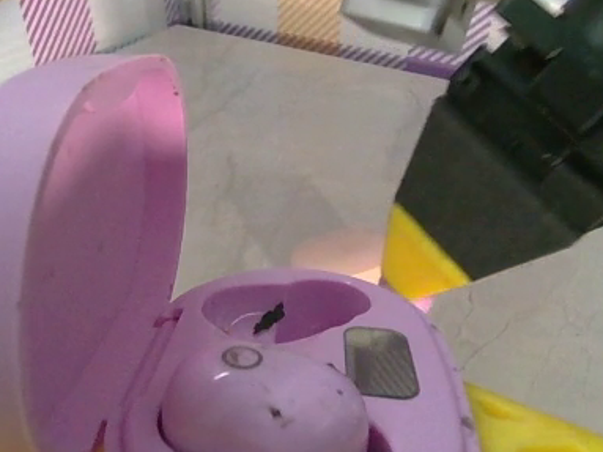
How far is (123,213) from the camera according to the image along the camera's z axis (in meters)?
0.09

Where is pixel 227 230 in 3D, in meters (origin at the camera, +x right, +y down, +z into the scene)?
(-0.049, 0.003, 0.409)

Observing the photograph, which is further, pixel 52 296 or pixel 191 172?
pixel 191 172

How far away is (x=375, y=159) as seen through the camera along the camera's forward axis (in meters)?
0.49

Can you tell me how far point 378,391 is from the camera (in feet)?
0.23

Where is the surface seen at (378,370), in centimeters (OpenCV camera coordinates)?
(0.9, 1.7, 7.4)

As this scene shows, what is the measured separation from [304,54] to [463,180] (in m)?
0.52

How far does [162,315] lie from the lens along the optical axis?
0.09 metres

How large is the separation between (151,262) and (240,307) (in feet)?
0.05

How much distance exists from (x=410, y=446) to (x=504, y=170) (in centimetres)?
13.5

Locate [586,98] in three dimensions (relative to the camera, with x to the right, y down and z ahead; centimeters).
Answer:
(7.3, -3.3, 15.8)

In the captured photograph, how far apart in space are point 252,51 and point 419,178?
0.53 meters

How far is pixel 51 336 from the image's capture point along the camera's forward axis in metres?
0.07

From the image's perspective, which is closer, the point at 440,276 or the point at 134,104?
the point at 134,104

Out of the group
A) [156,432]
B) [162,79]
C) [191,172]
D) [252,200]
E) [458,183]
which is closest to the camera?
[156,432]

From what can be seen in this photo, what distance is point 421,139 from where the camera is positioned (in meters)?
0.19

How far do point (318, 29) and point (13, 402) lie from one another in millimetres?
754

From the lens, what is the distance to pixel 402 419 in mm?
66

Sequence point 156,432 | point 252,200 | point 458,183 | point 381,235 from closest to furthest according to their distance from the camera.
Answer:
1. point 156,432
2. point 458,183
3. point 381,235
4. point 252,200

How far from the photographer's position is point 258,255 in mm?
389

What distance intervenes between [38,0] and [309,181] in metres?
0.36

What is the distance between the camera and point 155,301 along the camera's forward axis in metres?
0.09

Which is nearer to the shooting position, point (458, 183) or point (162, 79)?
point (162, 79)
